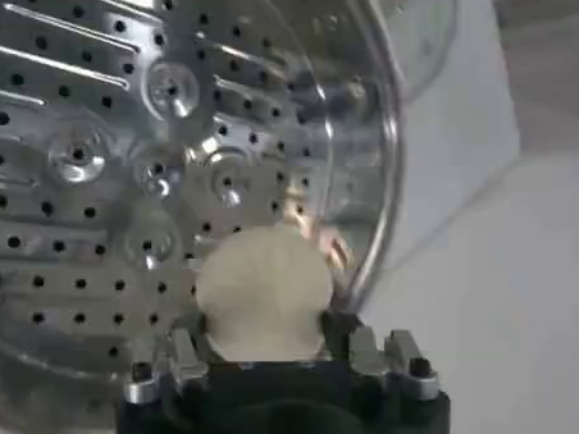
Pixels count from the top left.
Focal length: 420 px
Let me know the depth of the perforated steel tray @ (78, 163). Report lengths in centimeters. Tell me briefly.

The distance from the camera to the perforated steel tray @ (78, 163) is 24.0 centimeters.

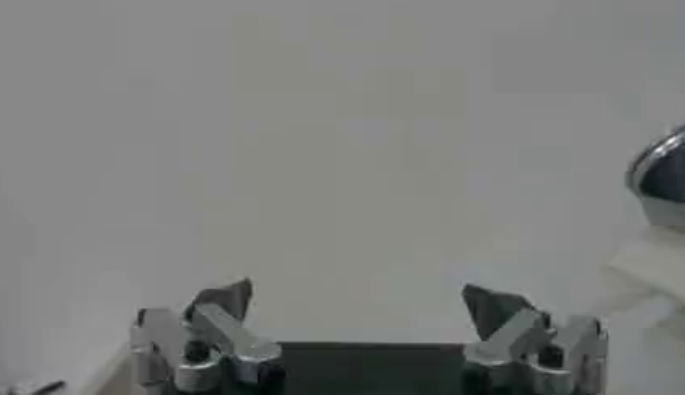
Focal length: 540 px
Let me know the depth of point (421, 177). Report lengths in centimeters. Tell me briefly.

The distance from the camera to point (421, 177) is 62.5 centimeters.

